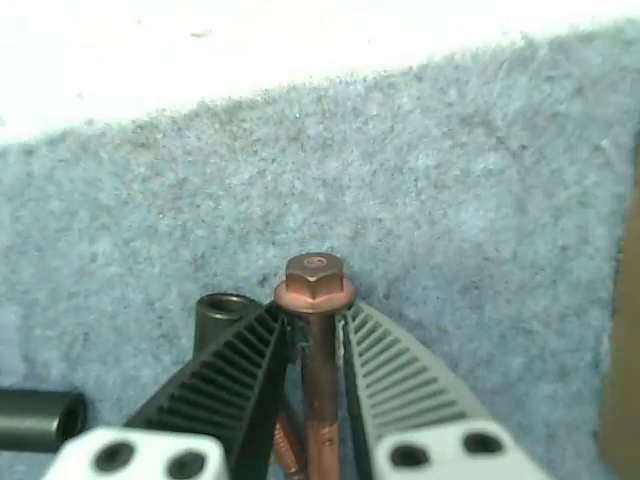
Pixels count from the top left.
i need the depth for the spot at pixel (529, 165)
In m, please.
From the lens, the spot at pixel (529, 165) is about 0.125 m away.
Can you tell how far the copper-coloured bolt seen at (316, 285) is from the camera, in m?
The camera is separated from the copper-coloured bolt seen at (316, 285) by 0.111 m.
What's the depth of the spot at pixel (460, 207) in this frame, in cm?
Along the camera's viewing axis, the spot at pixel (460, 207) is 12.7 cm out.
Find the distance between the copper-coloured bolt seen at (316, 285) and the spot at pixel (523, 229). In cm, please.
The distance from the copper-coloured bolt seen at (316, 285) to the spot at pixel (523, 229) is 6.3 cm.
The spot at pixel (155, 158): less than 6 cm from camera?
No.
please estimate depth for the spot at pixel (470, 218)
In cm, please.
Looking through the camera, the spot at pixel (470, 218) is about 12.8 cm away.
